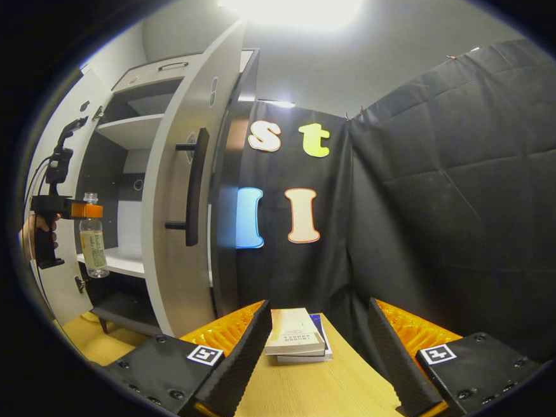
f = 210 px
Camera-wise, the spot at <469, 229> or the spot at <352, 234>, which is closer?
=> The spot at <469, 229>
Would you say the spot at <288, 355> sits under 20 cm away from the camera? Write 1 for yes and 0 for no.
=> 0
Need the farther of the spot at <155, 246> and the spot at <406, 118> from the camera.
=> The spot at <406, 118>
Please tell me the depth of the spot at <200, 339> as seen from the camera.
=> 8.6 cm
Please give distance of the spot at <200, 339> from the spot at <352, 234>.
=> 102.9 cm
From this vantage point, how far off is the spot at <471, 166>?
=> 41.0 cm
